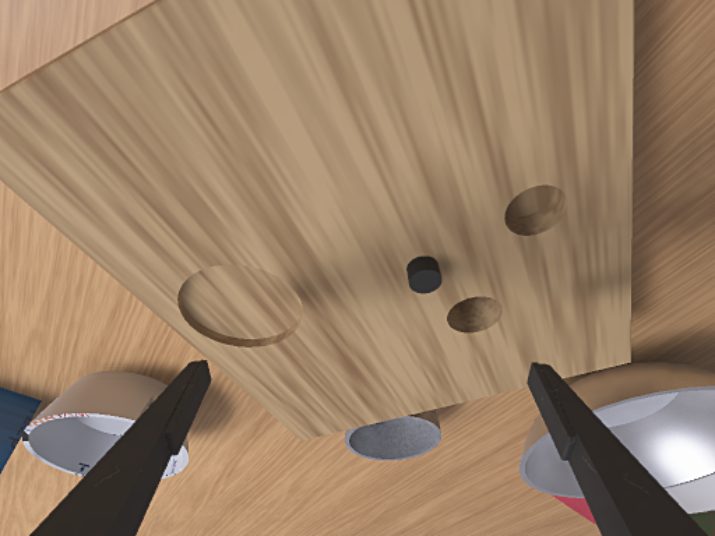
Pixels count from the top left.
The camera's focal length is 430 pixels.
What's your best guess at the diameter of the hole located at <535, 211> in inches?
0.7 inches
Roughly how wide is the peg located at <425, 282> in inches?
0.4 inches
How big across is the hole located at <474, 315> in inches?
0.8 inches
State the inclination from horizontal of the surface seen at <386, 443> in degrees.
84 degrees
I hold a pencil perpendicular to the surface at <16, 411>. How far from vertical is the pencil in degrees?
90 degrees
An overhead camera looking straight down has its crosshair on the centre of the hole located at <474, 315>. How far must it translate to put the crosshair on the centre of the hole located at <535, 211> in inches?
1.8 inches
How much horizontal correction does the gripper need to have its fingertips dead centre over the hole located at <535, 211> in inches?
2.3 inches
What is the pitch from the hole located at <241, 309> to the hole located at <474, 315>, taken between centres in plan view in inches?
3.3 inches
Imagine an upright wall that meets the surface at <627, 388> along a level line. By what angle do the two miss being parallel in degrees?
29 degrees
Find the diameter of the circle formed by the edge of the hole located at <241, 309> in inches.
1.7 inches
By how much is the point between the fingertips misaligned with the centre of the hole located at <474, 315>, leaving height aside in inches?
1.7 inches
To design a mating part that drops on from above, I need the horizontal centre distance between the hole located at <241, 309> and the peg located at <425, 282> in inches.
2.5 inches
